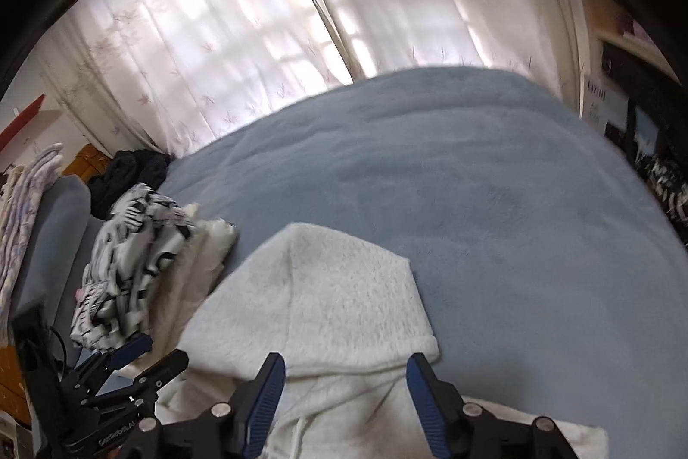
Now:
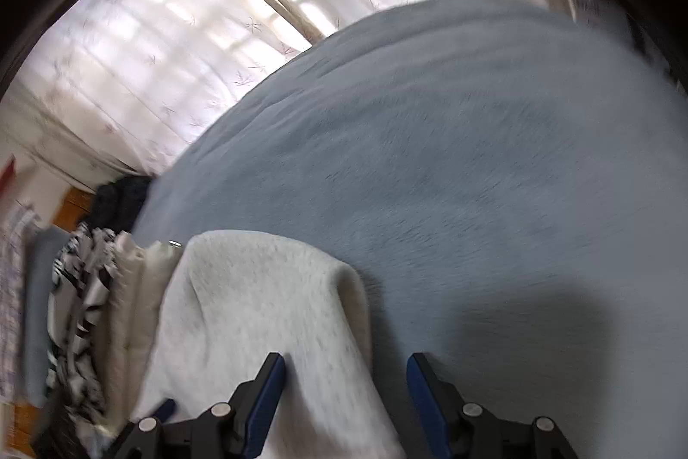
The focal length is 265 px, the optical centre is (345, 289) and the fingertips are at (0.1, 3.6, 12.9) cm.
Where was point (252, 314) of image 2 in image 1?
[339, 277]
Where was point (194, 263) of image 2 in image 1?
[297, 239]
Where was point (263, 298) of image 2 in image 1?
[350, 269]
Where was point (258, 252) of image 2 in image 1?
[349, 243]
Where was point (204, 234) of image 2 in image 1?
[302, 223]
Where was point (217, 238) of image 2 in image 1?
[317, 228]
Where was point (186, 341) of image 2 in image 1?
[270, 290]
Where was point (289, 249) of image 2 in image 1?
[373, 248]
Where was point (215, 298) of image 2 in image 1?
[305, 265]
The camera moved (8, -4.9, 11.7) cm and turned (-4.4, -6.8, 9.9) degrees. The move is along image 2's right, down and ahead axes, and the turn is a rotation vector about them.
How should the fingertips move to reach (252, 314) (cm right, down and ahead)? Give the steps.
Match in image 1: (339, 277)
Lens distortion: small
With the camera's turn undone = (339, 277) rotated by (4.4, 6.8, -9.9) degrees = (367, 255)
Shift in x = 367 - 252 = 115 px
Pixels from centre = 367 - 345 = 22 px
Depth = (focal length · move right - pixels from centre · move ahead) / shift = (265 · 8 - 22 · 11.7) / 115 = (2120 - 257.4) / 115 = 1862.6 / 115 = 16.2 cm
Right of the camera ≈ -6.0 cm
Down from the camera ≈ 1.6 cm
From the fingertips = (right, down, depth) - fingertips = (-6.0, 1.6, 16.2) - (0.1, 3.6, 12.9) = (-6.1, -2.0, 3.3) cm
Between the fingers? no
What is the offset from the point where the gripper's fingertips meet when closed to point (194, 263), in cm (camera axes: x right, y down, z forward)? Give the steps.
Match in image 1: (297, 239)
Lens distortion: too large to triangulate
Depth ≈ 18.2 cm
Right of the camera ≈ -11.8 cm
Down from the camera ≈ -2.0 cm
From the fingertips = (right, down, depth) - fingertips = (-11.8, -2.0, 18.2) - (0.1, 3.6, 12.9) = (-11.9, -5.6, 5.3) cm
Between the fingers? no
